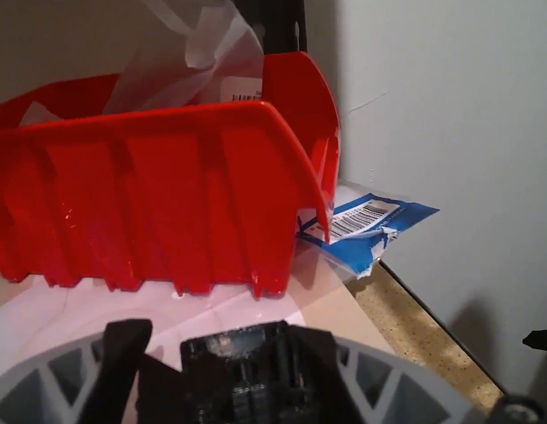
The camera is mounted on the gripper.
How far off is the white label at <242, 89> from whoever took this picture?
About 175 mm.

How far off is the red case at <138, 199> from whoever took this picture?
About 145 mm.

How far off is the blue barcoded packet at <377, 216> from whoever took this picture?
About 200 mm.

